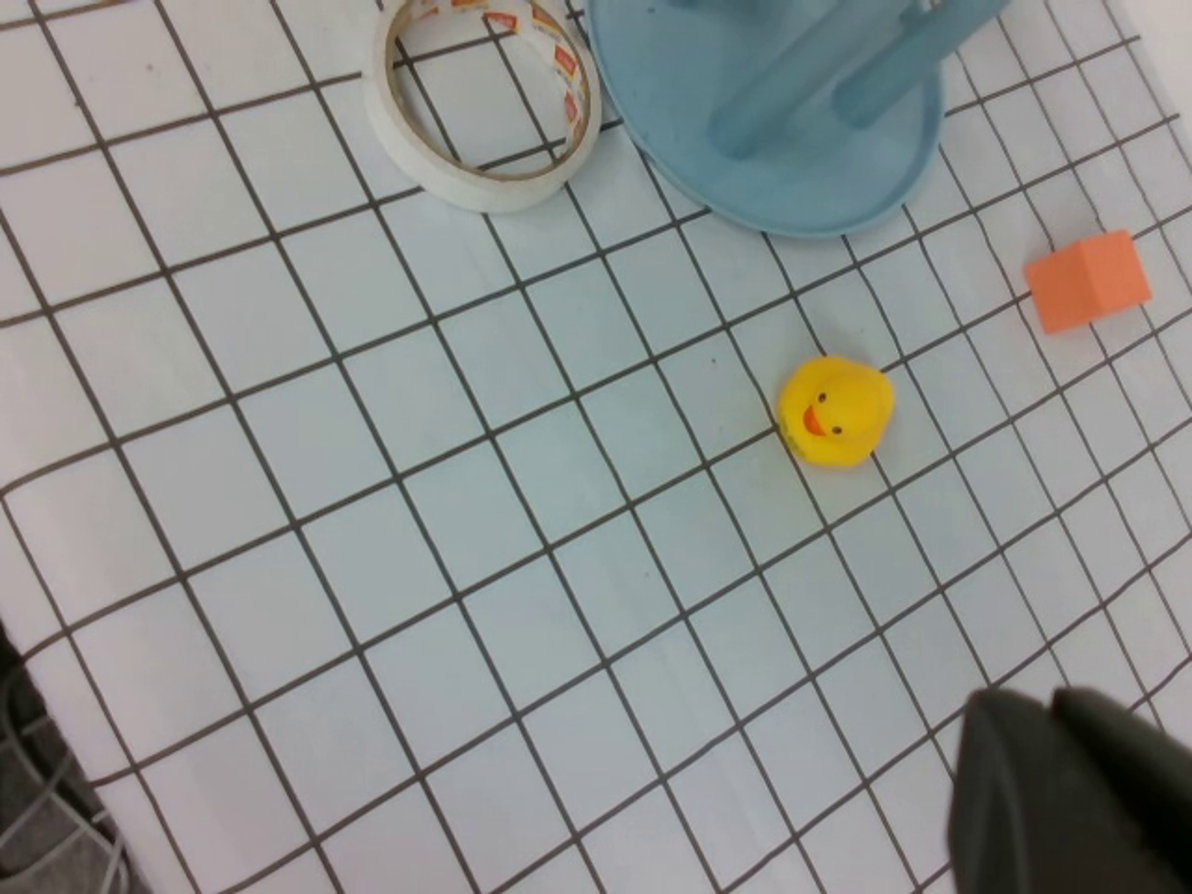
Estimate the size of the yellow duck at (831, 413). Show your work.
Actual size: about 4.4 cm
Edges: (809, 461), (855, 363)
Size in the image = sqrt((855 - 809)^2 + (461 - 363)^2) = 108 px
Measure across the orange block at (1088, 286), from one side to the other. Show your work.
Actual size: about 3.6 cm
Edges: (1073, 245), (1099, 316)
Size in the image = sqrt((1099 - 1073)^2 + (316 - 245)^2) = 76 px
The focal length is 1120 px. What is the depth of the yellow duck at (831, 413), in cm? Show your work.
Distance from the camera = focal length * actual size / size in the image = 1120 * 4.4 / 108 = 45.6 cm
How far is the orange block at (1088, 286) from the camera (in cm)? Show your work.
Distance from the camera = focal length * actual size / size in the image = 1120 * 3.6 / 76 = 53.1 cm
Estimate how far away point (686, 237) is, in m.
0.478
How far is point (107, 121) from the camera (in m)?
0.387
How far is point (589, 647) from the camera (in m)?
0.424
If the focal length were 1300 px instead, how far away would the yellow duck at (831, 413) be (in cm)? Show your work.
Distance from the camera = focal length * actual size / size in the image = 1300 * 4.4 / 108 = 53.0 cm
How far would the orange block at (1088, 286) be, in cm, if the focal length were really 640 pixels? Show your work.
Distance from the camera = focal length * actual size / size in the image = 640 * 3.6 / 76 = 30.3 cm
